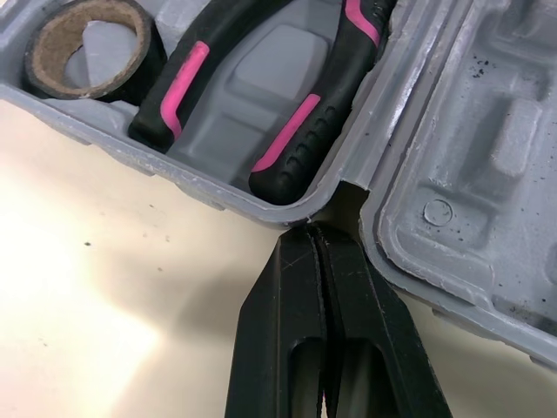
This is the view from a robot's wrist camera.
Measured in 3D, the distance from the pliers at pixel 299,131 to the tape roll at pixel 144,52 is 6 cm.
In this image, the depth of the pliers at pixel 299,131 is roughly 9 cm.
The tape roll at pixel 144,52 appears at a camera distance of 10 cm.
From the lens, the spot at pixel 46,252 is about 11 cm away.
The camera is separated from the spot at pixel 510,387 by 8 cm.
The spot at pixel 262,165 is at a depth of 9 cm.
The depth of the spot at pixel 218,271 is 10 cm.
